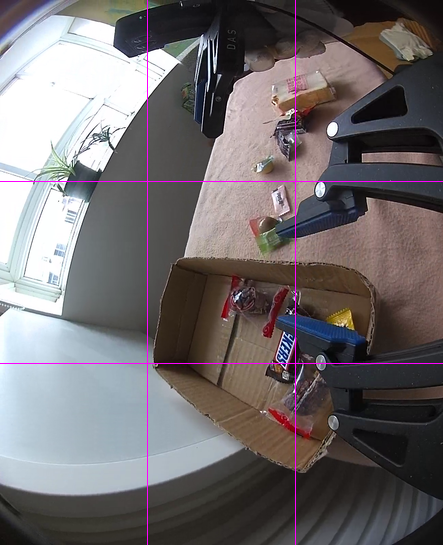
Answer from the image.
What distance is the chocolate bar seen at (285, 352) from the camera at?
Approx. 18.3 cm

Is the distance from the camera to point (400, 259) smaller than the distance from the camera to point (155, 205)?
Yep

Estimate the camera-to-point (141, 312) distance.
Approx. 73.9 cm

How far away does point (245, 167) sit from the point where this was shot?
Approx. 33.2 cm

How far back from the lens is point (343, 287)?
Approx. 16.7 cm

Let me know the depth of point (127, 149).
Approx. 66.3 cm

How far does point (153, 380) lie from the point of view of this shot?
Approx. 32.4 cm

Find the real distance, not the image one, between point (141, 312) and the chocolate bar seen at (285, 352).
Approx. 67.6 cm

